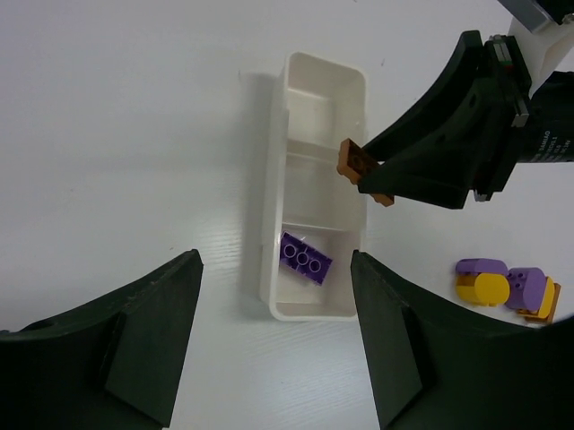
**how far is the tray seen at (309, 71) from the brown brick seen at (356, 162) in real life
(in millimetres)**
157 mm

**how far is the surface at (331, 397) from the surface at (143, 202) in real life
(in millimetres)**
283 mm

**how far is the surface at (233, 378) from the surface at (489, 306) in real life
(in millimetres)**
361 mm

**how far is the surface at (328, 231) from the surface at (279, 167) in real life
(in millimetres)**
98 mm

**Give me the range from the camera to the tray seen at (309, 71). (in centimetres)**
38.8 cm

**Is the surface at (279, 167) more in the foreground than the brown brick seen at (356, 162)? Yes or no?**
no

